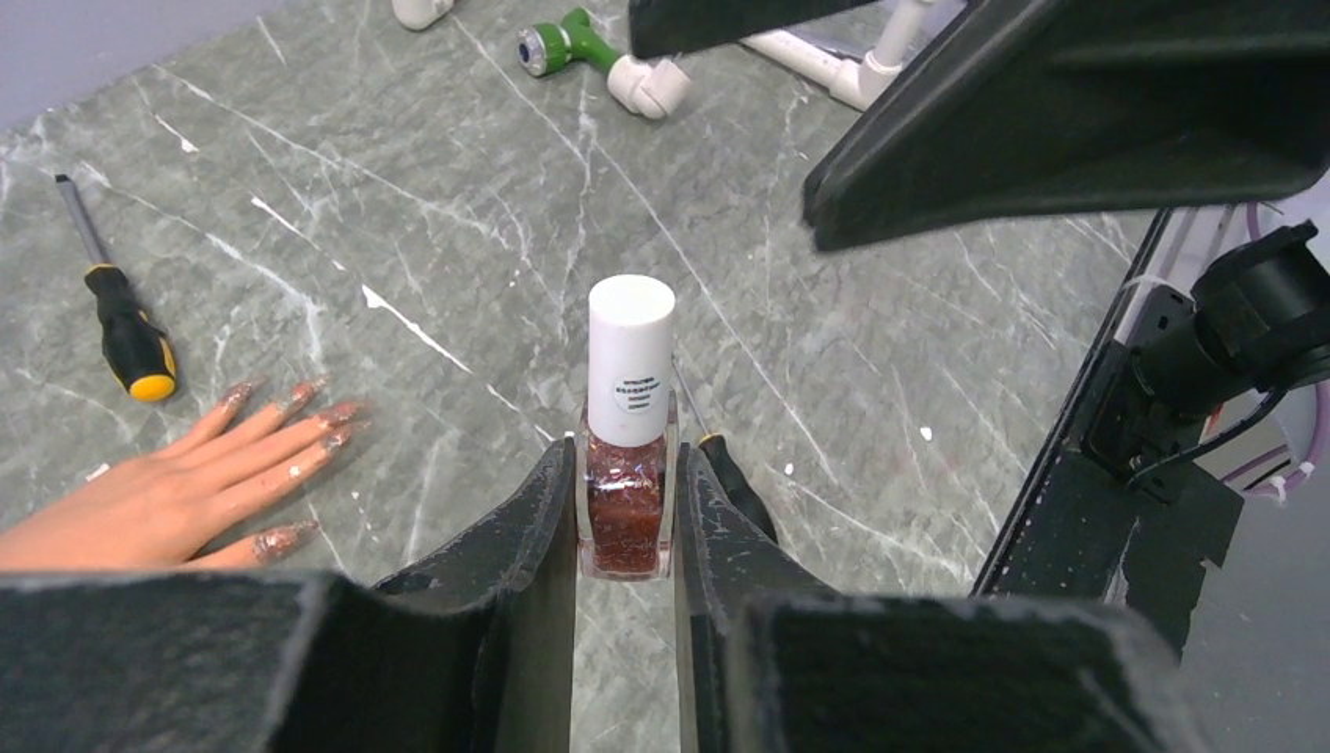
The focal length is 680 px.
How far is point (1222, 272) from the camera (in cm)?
42.0
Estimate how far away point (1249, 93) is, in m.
0.099
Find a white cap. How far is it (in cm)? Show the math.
Pixel: (629, 345)
Endpoints: (629, 446), (632, 275)
Apparent size = sqrt((632 - 629)**2 + (446 - 275)**2) = 171 px
Physical size ~ 3.2 cm
Depth = focal length * physical size / apparent size = 680 * 3.2 / 171 = 12.7 cm
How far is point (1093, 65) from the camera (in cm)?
8.8
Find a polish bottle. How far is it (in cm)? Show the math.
Pixel: (629, 424)
Endpoints: (581, 426), (677, 428)
Apparent size = sqrt((677 - 581)**2 + (428 - 426)**2) = 96 px
Physical size ~ 1.9 cm
Depth = focal length * physical size / apparent size = 680 * 1.9 / 96 = 13.5 cm
